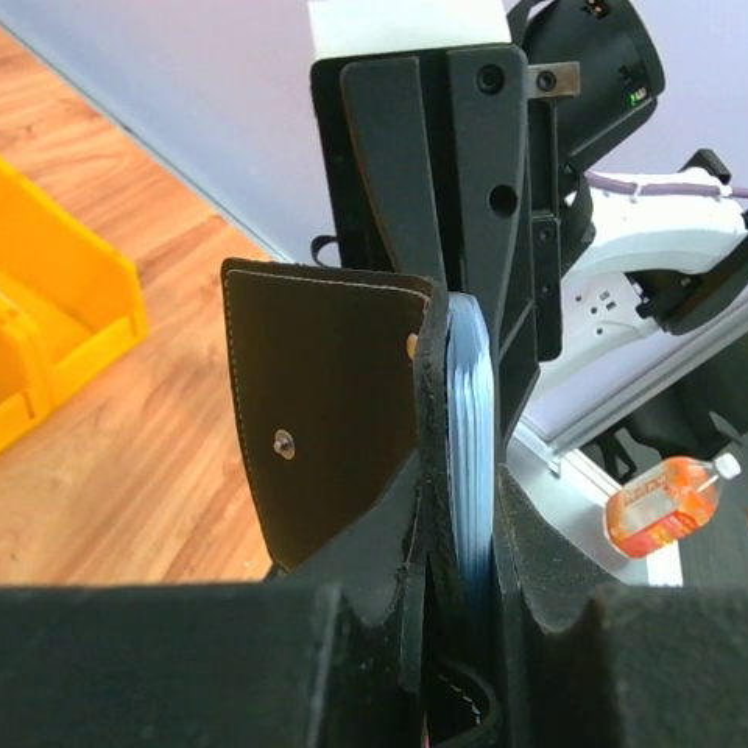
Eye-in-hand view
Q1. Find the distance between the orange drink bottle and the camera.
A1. Seen from the camera, the orange drink bottle lies at a depth of 90.4 cm.

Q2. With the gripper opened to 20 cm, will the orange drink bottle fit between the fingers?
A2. Yes.

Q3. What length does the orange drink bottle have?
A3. The longest side of the orange drink bottle is approximately 20.5 cm.

